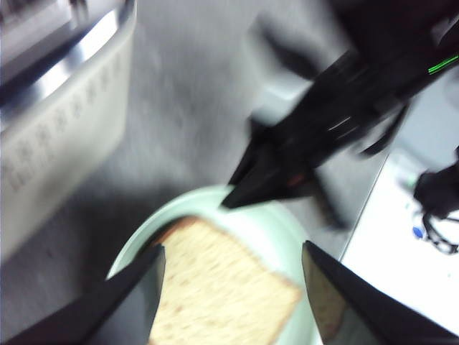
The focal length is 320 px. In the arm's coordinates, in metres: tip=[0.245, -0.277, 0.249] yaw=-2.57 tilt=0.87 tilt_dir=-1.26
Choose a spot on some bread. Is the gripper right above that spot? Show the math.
Bread: at (222, 288)
Where the gripper would land: (186, 292)
Error right in the image: about 0.027 m
Error up in the image: about 0.003 m
Image right, in the arm's axes = (cos(yaw), sin(yaw)) = (cos(-2.57), sin(-2.57)) = (-0.841, -0.541)
Image up, in the arm's axes = (-sin(yaw), cos(yaw)) = (0.541, -0.841)
Move = error right * image right + error up * image up = 0.027 * (-0.841, -0.541) + 0.003 * (0.541, -0.841) = (-0.021, -0.017) m
Target = tip + move = (0.245, -0.277) + (-0.021, -0.017) = (0.224, -0.294) m
Length of the move = sqrt((-0.021)^2 + (-0.017)^2) = 0.027 m
Lined up (within 0.02 m)? 0.027 >= 0.02, so no
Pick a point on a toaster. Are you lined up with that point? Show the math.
Toaster: at (58, 144)
Where the gripper would land: (186, 292)
Error right in the image: about -0.094 m
Error up in the image: about 0.085 m
Image right, in the arm's axes = (cos(yaw), sin(yaw)) = (cos(-2.57), sin(-2.57)) = (-0.841, -0.541)
Image up, in the arm's axes = (-sin(yaw), cos(yaw)) = (0.541, -0.841)
Move = error right * image right + error up * image up = -0.094 * (-0.841, -0.541) + 0.085 * (0.541, -0.841) = (0.125, -0.021) m
Target = tip + move = (0.245, -0.277) + (0.125, -0.021) = (0.370, -0.298) m
Length of the move = sqrt(0.125^2 + (-0.021)^2) = 0.127 m
Lined up (within 0.02 m)? 0.127 >= 0.02, so no
